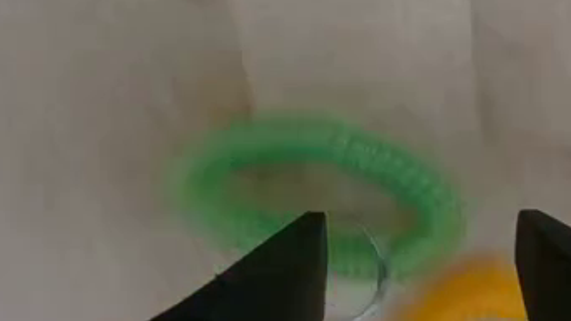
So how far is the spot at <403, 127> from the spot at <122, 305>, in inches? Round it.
3 inches
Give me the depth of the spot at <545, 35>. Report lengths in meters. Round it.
0.10 meters from the camera.
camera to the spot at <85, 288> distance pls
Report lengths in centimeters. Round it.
About 12 centimeters.
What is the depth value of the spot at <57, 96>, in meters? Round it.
That's 0.11 meters.
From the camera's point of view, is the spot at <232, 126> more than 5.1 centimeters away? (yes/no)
Yes
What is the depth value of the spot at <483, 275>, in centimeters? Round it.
12 centimeters, roughly.
